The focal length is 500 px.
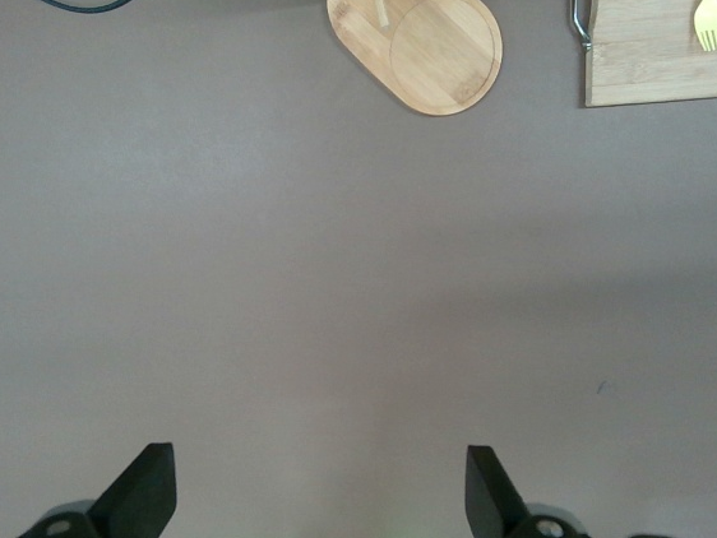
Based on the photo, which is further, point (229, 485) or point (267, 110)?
point (229, 485)

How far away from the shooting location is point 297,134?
601mm

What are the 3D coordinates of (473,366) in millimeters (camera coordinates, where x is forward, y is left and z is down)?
(651, -152, 129)

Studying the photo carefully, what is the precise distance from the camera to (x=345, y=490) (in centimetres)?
68.4

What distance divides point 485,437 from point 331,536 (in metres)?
0.27

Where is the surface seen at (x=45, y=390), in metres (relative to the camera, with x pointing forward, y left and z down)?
(0.658, 0.428, 0.166)

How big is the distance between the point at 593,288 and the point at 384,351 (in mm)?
279

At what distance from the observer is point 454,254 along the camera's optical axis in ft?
2.05

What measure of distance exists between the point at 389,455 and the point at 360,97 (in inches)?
18.51

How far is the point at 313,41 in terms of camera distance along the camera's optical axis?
583 mm

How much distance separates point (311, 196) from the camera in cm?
61.4

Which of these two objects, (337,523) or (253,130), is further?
(337,523)

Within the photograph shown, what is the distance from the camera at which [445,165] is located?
60.7cm

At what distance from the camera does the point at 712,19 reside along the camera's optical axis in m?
0.56

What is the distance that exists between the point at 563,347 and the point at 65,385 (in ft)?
2.19

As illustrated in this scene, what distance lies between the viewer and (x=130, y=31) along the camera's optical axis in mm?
581

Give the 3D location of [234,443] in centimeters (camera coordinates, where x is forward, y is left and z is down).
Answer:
(67.1, 17.2, 24.1)

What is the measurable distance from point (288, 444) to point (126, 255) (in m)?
0.33

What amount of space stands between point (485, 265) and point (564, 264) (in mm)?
100

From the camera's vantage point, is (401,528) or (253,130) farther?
(401,528)

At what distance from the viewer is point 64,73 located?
23.18 inches
